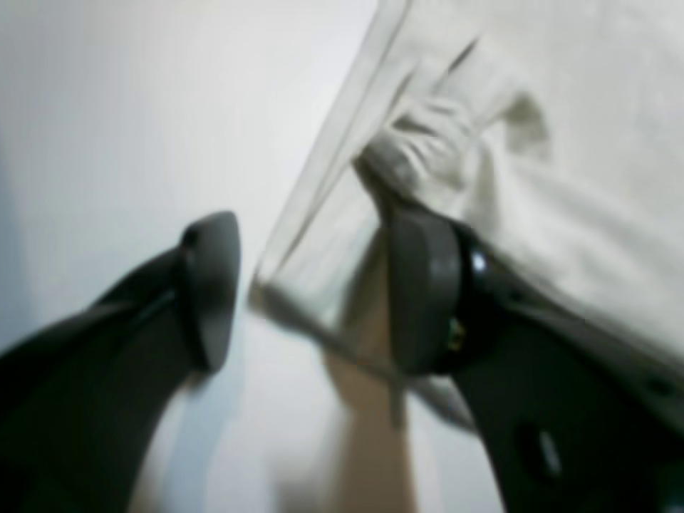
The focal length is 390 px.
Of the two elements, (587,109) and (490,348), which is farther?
(587,109)

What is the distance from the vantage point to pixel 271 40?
120 millimetres

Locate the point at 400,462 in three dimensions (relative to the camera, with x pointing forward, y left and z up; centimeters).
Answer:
(11.7, -1.7, -6.2)

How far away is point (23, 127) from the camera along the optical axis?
109mm

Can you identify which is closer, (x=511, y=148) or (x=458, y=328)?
(x=458, y=328)

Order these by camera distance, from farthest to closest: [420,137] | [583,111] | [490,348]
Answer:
[583,111] > [420,137] > [490,348]

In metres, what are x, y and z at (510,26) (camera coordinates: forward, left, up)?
(0.131, -0.055, 0.076)

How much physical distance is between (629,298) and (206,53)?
154 mm

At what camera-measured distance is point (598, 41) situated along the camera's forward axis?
5.31 inches

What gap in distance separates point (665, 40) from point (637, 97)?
25mm

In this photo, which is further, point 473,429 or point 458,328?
point 473,429

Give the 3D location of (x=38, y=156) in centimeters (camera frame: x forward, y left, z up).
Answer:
(10.9, 9.0, 3.0)

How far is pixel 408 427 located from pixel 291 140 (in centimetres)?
9.4

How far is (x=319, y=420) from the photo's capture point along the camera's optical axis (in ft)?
0.38

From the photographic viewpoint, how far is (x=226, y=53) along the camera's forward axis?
118 millimetres

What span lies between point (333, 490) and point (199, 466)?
4.0 cm

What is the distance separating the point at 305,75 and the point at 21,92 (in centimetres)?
8.5

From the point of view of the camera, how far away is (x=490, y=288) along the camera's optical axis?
3.08 inches

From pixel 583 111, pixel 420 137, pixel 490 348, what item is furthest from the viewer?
pixel 583 111

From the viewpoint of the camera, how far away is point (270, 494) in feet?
0.37

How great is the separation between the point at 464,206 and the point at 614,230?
0.05 meters

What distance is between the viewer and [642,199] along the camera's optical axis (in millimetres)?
132

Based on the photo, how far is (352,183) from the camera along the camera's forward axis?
0.12 m
